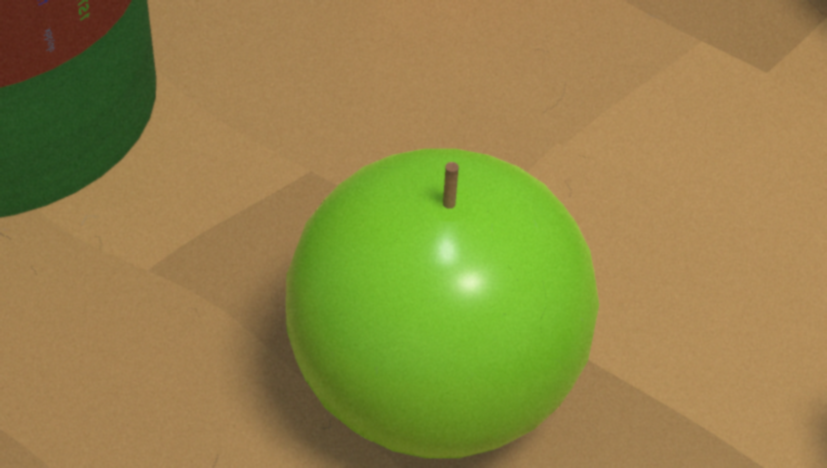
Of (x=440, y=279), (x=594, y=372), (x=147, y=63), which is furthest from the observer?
(x=147, y=63)

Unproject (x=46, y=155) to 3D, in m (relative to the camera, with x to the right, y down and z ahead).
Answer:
(-0.085, -0.018, 0.358)

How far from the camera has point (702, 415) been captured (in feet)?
1.101

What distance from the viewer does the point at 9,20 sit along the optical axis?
0.326 metres

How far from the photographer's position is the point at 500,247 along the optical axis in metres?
0.290

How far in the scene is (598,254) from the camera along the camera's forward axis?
0.365 meters

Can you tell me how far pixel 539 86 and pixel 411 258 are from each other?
5.03 inches

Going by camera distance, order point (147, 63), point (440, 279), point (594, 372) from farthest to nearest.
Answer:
1. point (147, 63)
2. point (594, 372)
3. point (440, 279)

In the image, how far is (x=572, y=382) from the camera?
0.306 metres

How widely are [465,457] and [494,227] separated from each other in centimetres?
5.9

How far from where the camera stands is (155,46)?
16.08 inches

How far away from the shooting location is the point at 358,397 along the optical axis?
29.5 centimetres

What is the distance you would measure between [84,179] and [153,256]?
0.029 m

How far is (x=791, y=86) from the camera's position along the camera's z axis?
1.336ft

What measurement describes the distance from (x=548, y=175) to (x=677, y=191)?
32 millimetres

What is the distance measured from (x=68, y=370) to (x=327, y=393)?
68 mm

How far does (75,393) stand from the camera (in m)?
0.333

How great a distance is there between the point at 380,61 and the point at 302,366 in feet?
0.406

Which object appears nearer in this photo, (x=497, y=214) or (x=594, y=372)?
(x=497, y=214)

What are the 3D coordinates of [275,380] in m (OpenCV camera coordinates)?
(-0.030, 0.032, 0.338)

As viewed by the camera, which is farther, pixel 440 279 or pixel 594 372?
pixel 594 372

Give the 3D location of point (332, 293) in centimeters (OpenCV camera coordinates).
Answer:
(-1.5, 1.1, 29.3)
